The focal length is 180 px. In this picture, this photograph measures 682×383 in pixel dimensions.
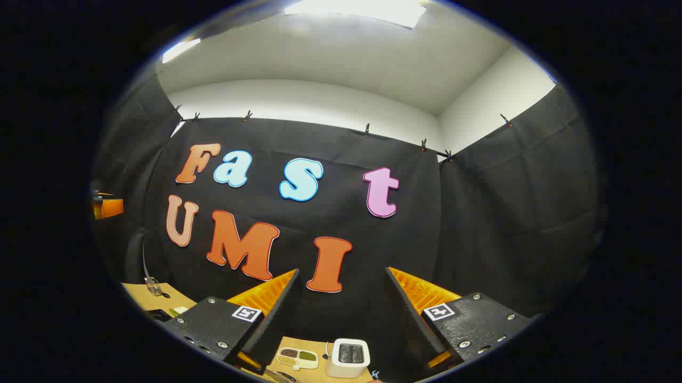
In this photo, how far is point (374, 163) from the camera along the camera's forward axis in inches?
35.13

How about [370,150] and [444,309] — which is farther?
[370,150]

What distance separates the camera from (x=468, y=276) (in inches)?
22.11

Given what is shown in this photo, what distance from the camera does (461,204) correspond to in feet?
2.485

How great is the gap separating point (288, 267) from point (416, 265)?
58.9 cm

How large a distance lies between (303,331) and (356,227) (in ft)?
2.060

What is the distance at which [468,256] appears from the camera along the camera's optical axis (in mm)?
613

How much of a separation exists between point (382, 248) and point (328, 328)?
0.508 m

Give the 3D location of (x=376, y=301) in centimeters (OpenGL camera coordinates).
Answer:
(18.3, -48.6, -68.2)

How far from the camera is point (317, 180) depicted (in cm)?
83.7

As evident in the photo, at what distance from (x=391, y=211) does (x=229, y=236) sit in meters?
0.786

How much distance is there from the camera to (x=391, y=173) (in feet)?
2.885

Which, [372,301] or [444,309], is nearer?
[444,309]

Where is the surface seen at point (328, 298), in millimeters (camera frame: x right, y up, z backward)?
(-37, -450, -675)

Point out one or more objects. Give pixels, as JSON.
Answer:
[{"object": "wooden table", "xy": [139, 296]}, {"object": "white toaster", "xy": [348, 358]}]

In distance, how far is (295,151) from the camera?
89.2 cm

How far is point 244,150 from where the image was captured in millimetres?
882

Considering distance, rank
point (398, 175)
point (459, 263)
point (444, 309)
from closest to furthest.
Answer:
point (444, 309), point (459, 263), point (398, 175)
